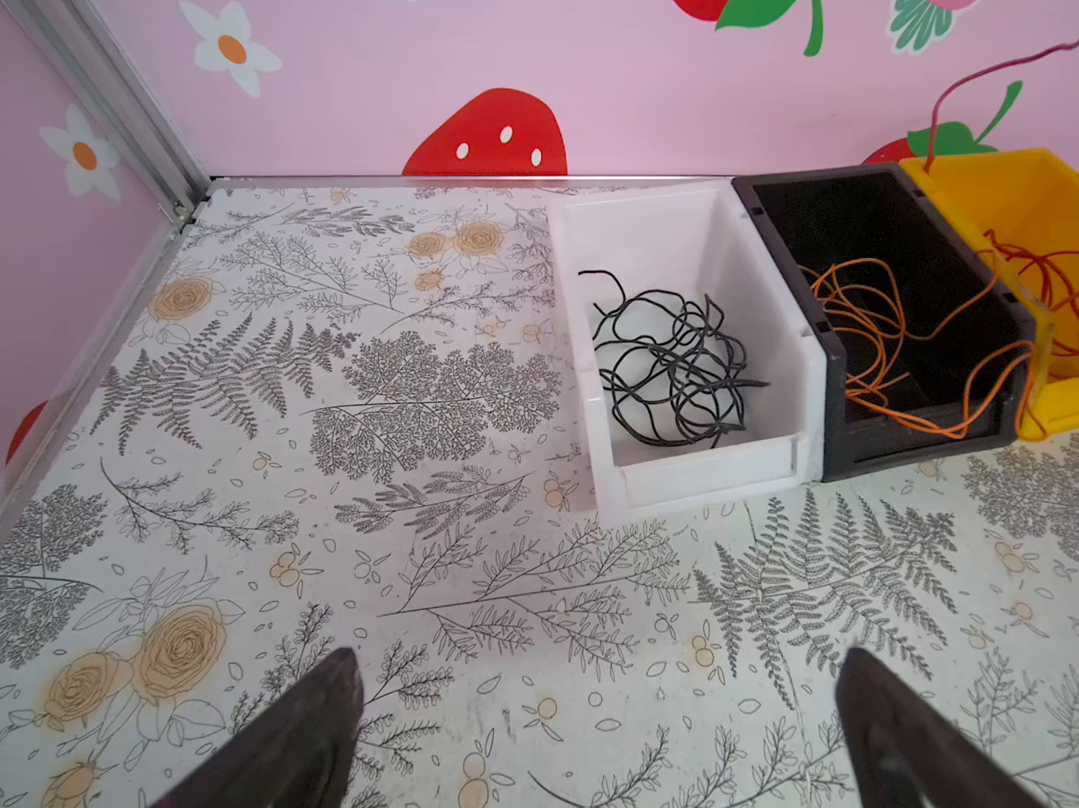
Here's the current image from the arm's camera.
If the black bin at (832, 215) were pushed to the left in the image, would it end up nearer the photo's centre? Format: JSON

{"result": "yes"}

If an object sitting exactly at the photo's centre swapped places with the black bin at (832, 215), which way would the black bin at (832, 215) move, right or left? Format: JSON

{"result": "left"}

